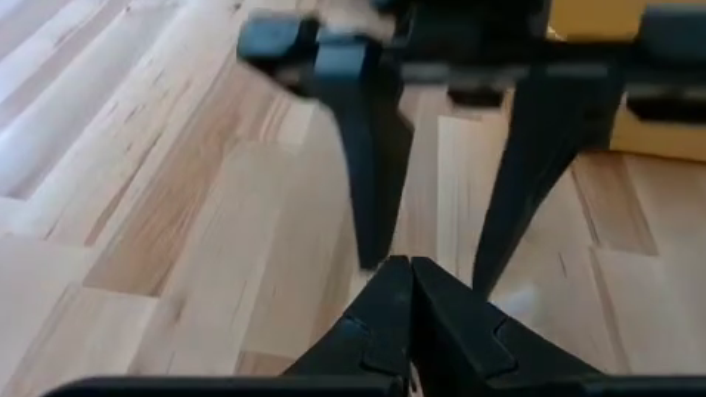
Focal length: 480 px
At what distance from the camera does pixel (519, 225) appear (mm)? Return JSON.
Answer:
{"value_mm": 159}
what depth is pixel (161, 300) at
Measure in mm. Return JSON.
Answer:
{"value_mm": 228}
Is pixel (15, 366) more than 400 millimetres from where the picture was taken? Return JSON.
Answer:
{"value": false}
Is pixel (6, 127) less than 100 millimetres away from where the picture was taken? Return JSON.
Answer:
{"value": false}
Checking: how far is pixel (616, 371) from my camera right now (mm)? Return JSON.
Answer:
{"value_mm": 222}
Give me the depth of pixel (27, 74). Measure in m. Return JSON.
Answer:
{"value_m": 0.334}
